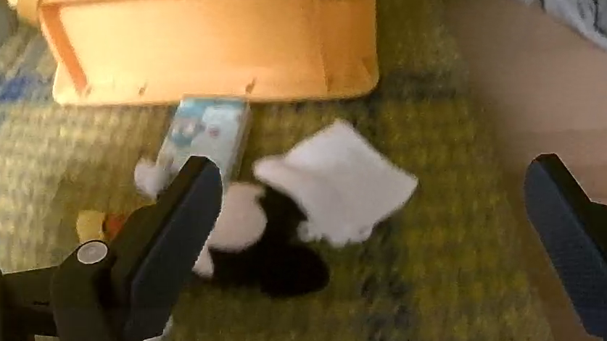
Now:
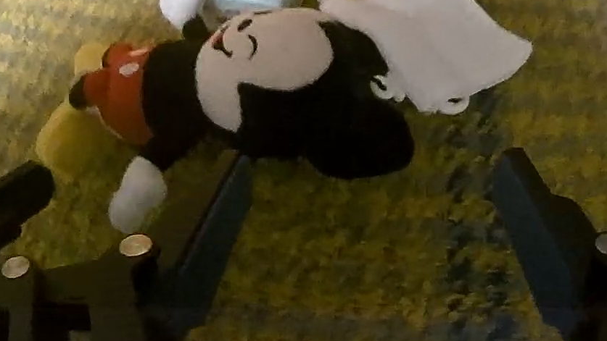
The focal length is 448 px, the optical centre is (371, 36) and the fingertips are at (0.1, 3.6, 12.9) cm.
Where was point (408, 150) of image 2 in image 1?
[326, 276]
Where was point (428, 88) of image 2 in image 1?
[338, 227]
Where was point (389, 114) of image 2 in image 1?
[308, 254]
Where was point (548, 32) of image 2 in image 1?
[433, 161]
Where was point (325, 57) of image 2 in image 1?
[262, 223]
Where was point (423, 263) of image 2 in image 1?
out of view
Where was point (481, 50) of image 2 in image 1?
[377, 191]
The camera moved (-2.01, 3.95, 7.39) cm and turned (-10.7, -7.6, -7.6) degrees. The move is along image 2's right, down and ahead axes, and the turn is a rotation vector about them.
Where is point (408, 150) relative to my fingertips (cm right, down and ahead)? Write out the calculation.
Same point in image 1: (326, 276)
Lens distortion: too large to triangulate
Estimated depth ~ 14.1 cm
Right of the camera = (x - centre x) * depth / focal length = (408 - 371) * 14.1 / 448 = 1.2 cm
Down from the camera = (y - centre y) * depth / focal length = (150 - 36) * 14.1 / 448 = 3.6 cm
Offset = (right, down, depth) - fingertips = (1.2, 3.6, 14.1) - (0.1, 3.6, 12.9) = (1.1, 0.0, 1.2) cm
Would the fingertips close on that exact spot? maybe
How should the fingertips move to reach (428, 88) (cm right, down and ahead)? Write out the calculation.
Same point in image 1: (338, 227)
Lens distortion: too large to triangulate
Estimated depth ~ 18.3 cm
Right of the camera = (x - centre x) * depth / focal length = (428 - 371) * 18.3 / 448 = 2.3 cm
Down from the camera = (y - centre y) * depth / focal length = (88 - 36) * 18.3 / 448 = 2.1 cm
Offset = (right, down, depth) - fingertips = (2.3, 2.1, 18.3) - (0.1, 3.6, 12.9) = (2.2, -1.5, 5.4) cm
Would the fingertips close on that exact spot? no
